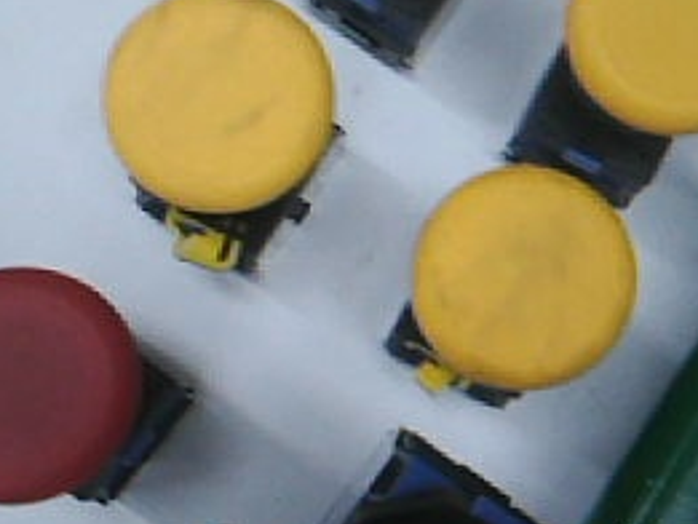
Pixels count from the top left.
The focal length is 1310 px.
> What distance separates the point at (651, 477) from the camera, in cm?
Roughly 22.1 cm.
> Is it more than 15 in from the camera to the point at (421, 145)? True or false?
False.
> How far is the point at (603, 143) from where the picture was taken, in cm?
The depth is 25.8 cm.
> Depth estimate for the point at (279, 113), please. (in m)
About 0.220 m.
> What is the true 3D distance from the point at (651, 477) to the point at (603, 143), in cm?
Somewhere around 7.1 cm.
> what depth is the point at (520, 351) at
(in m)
0.215 m or so.
